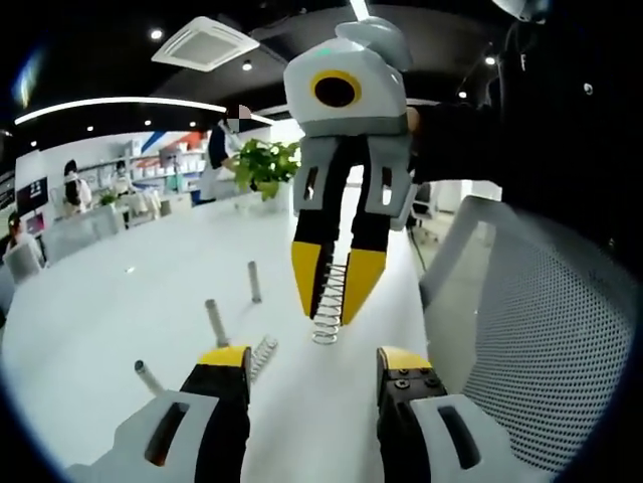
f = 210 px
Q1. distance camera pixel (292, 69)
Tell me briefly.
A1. I'd say 9.1cm.

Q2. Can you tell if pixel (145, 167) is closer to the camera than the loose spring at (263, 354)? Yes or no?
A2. no

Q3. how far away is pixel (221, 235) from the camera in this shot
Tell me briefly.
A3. It's about 57.8cm away.

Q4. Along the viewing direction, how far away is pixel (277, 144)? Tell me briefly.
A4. Close to 78.9cm.

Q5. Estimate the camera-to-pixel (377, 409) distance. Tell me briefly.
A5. 13.4cm.

